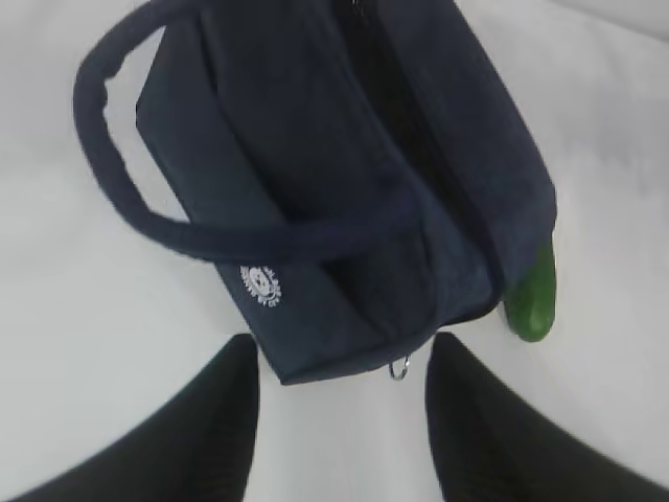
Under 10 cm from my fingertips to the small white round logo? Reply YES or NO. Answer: NO
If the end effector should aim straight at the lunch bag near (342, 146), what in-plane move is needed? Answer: left by 0.1 cm, up by 3.3 cm
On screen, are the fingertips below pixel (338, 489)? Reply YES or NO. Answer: NO
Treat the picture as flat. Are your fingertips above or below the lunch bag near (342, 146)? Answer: below
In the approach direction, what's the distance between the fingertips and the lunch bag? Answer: roughly 11.7 cm
